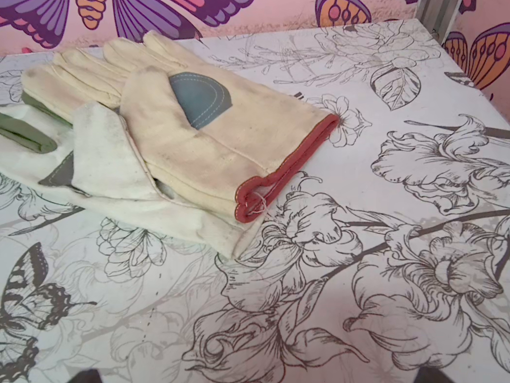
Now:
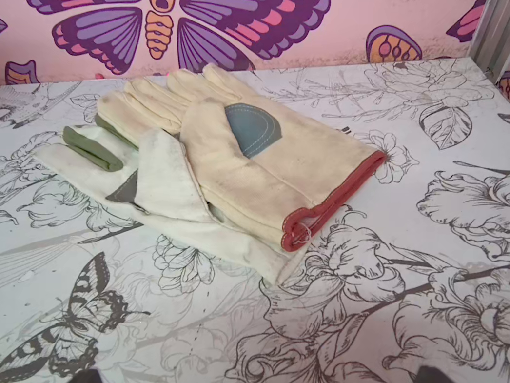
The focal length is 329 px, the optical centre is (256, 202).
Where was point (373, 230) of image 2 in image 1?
[329, 194]
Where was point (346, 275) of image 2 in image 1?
[304, 242]
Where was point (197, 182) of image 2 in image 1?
[141, 158]
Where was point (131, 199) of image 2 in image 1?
[68, 181]
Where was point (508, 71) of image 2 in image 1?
[453, 32]
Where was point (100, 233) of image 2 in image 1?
[34, 222]
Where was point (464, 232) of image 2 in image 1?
[417, 189]
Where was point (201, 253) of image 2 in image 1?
[150, 233]
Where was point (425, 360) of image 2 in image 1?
[384, 318]
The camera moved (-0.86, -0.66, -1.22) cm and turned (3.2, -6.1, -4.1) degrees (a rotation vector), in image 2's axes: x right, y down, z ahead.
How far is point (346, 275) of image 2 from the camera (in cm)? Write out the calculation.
Match in image 1: (304, 242)
Lens distortion: small
Corrected for the turn = (304, 242) rotated by (-3.2, 6.1, 4.1) degrees = (337, 267)
Parallax in x = 337 − 346 = -9 px, too small to triangulate
Depth ≈ 21.7 cm
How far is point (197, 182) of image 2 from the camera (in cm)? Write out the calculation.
Match in image 1: (141, 158)
Lens distortion: small
Corrected for the turn = (141, 158) rotated by (-3.2, 6.1, 4.1) degrees = (182, 171)
Parallax in x = 182 − 197 = -15 px
Pixels from centre = 182 − 256 = -74 px
Depth = (focal length × move right − pixels from centre × move ahead) ÷ parallax = (329 × (-0.86) − (-74) × (-1.22)) ÷ (-15) = (-282.94 − 90.28) ÷ (-15) = -373.22 ÷ (-15) = 24.9 cm
